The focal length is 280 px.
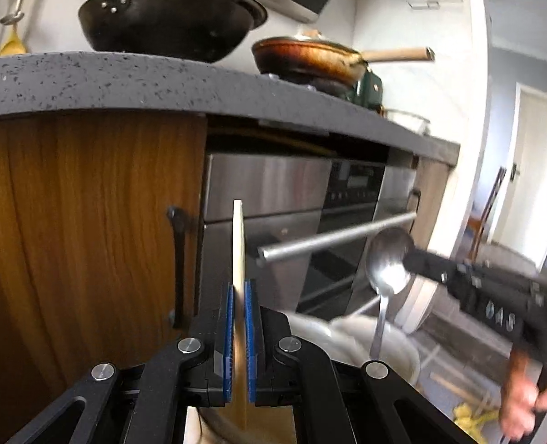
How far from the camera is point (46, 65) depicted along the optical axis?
116mm

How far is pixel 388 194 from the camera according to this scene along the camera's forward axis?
22.48 inches

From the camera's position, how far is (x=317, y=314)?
1.801ft

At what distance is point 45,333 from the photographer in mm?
196

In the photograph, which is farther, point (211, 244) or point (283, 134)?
point (283, 134)

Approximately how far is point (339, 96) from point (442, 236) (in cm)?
68.7

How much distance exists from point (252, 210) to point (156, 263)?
0.408ft

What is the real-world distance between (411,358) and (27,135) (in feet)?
1.07

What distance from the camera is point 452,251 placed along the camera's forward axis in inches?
38.06

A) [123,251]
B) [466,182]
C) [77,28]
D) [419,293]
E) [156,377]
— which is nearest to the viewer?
[156,377]

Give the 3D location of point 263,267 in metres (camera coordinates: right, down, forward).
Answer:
(-0.014, 0.062, 0.377)

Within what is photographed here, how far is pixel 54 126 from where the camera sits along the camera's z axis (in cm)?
15.5

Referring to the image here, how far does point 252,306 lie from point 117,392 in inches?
2.20

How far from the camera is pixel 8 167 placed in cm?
13.8

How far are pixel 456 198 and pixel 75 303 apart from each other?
1152 millimetres

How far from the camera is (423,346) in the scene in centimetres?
101.9

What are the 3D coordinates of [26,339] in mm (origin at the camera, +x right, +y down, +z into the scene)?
(-245, 122, 181)

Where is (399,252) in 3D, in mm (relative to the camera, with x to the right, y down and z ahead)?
(94, 22, 192)

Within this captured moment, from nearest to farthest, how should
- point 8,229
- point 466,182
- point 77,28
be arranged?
point 8,229
point 77,28
point 466,182

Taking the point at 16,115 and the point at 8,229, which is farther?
the point at 8,229

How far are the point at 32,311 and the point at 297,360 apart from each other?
26.2cm

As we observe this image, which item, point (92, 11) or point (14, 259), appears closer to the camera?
point (14, 259)

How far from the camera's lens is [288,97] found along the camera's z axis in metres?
0.27
